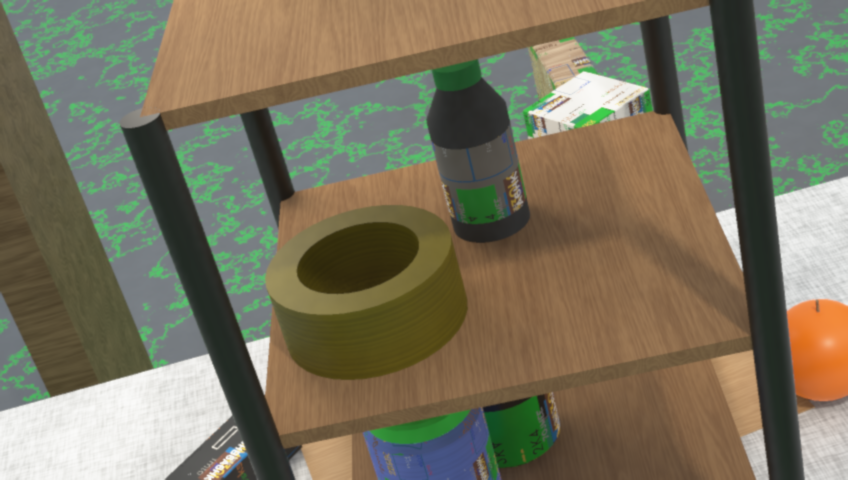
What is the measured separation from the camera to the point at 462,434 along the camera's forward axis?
873 millimetres

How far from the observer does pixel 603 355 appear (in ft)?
2.52

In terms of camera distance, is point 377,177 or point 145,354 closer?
point 377,177

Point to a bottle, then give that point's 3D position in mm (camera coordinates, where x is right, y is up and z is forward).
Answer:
(476, 155), at (33, 53, 859)

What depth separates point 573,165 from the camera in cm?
95.3

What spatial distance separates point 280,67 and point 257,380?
0.585 ft

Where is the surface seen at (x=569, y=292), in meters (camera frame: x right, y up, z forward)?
(0.088, -0.032, 0.826)

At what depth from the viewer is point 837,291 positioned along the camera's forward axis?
3.690 ft

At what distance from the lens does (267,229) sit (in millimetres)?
3253

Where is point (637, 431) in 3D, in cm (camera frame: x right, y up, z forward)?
(15.9, -14.3, 102.1)

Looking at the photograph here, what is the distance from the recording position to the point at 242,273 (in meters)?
3.11

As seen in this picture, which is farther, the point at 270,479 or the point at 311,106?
the point at 311,106

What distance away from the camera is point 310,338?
795 millimetres

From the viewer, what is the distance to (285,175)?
3.277 feet

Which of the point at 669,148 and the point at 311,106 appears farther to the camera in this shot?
the point at 311,106

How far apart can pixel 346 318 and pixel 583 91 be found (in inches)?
15.03

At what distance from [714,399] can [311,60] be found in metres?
0.49

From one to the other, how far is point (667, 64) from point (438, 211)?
19.3cm
